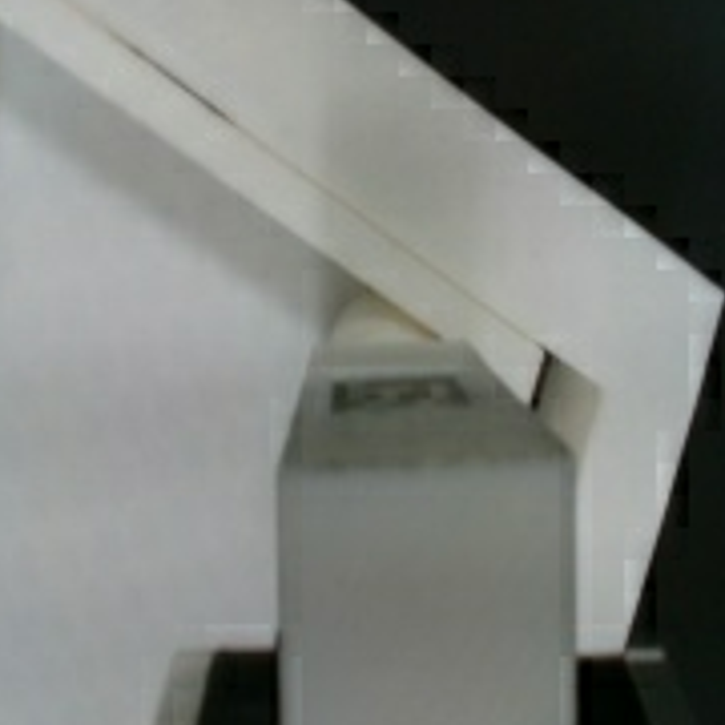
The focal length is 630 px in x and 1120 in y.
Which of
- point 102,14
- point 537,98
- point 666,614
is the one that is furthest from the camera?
point 666,614

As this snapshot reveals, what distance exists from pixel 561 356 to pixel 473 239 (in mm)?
24

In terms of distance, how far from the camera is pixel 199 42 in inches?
4.70

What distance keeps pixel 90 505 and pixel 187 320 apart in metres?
0.037

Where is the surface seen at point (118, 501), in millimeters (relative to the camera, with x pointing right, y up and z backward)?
(-61, -20, -160)

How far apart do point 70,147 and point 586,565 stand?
12.8cm

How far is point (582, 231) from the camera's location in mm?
128

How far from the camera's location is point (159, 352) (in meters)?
0.155

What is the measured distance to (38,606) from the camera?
164mm

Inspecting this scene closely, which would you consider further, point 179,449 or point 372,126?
point 179,449

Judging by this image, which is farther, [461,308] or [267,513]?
[267,513]

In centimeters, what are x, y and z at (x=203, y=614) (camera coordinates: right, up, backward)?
(-4.1, -3.6, -16.5)

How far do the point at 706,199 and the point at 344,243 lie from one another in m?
0.094

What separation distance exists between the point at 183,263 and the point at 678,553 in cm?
13.5

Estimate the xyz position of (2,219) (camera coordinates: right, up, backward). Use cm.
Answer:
(-8.4, 1.9, -15.0)

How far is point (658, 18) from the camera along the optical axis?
0.490 feet

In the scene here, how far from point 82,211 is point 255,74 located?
0.055 meters

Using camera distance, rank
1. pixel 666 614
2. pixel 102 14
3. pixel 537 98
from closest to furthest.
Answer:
pixel 102 14
pixel 537 98
pixel 666 614

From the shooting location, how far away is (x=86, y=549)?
162mm

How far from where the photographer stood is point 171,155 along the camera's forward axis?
149mm

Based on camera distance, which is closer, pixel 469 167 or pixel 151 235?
pixel 469 167

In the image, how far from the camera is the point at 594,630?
0.463ft

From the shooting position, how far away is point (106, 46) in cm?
11.9
